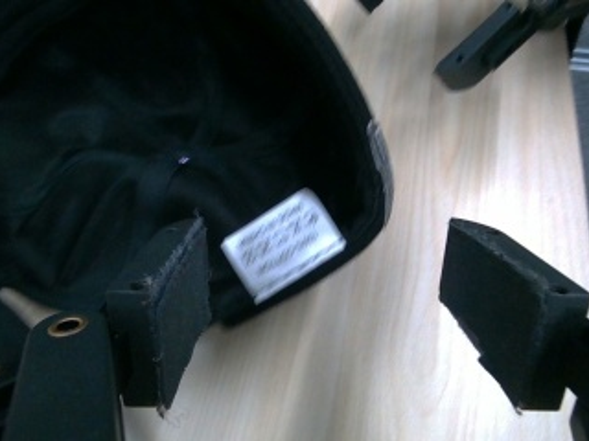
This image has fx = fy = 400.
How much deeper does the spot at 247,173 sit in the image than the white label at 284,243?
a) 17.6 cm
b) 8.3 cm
b
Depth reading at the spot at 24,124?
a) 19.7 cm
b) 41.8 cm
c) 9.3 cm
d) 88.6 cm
a
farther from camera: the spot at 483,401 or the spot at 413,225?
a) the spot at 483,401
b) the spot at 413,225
b
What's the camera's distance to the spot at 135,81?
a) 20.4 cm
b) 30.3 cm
a
